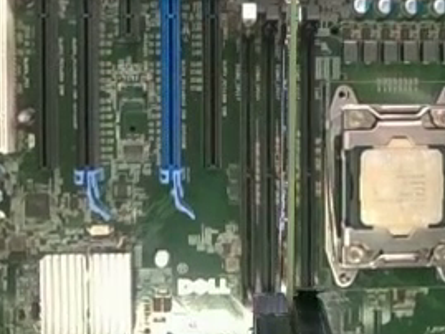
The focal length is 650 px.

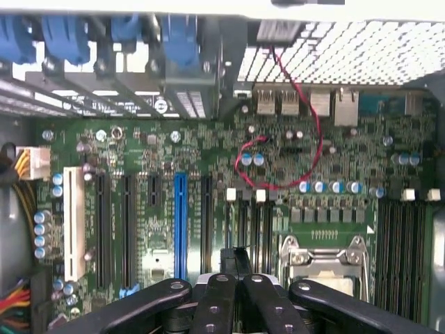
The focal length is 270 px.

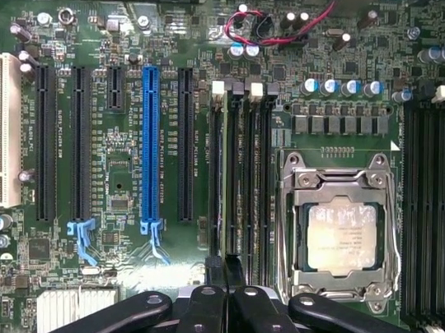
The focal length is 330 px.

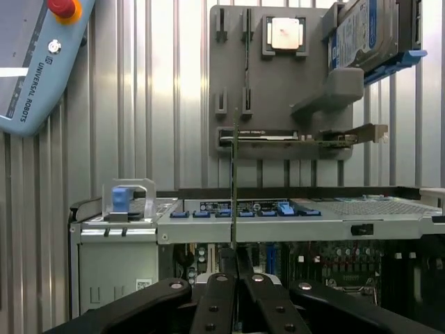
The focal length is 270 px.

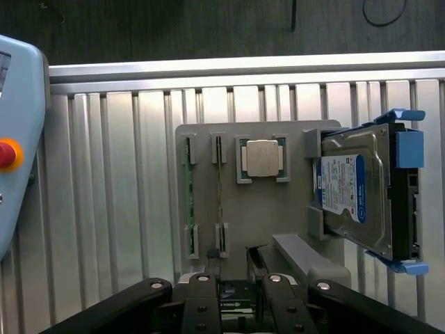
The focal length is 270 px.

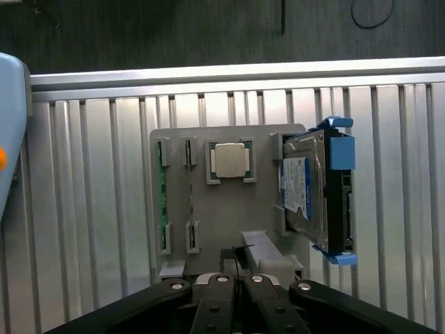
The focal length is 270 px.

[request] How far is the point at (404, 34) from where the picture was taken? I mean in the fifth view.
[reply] 1247 mm
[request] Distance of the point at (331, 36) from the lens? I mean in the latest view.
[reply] 1254 mm
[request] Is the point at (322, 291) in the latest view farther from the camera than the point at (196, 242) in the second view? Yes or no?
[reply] no
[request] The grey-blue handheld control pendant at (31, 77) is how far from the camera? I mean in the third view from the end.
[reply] 347 mm
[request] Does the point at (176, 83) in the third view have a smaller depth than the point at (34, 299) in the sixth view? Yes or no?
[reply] yes
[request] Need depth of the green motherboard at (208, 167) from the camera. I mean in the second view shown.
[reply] 219 mm
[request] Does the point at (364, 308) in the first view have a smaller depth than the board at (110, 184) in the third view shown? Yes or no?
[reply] no
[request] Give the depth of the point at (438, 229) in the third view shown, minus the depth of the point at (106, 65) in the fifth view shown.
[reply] -126 mm
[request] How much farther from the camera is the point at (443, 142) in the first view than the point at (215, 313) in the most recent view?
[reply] 248 mm
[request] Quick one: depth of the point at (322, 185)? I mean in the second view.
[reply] 214 mm
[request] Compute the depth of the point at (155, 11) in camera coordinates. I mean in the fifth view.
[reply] 1191 mm
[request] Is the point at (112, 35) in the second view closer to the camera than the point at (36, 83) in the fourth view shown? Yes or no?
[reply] yes
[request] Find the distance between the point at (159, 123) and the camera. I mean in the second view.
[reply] 217 mm
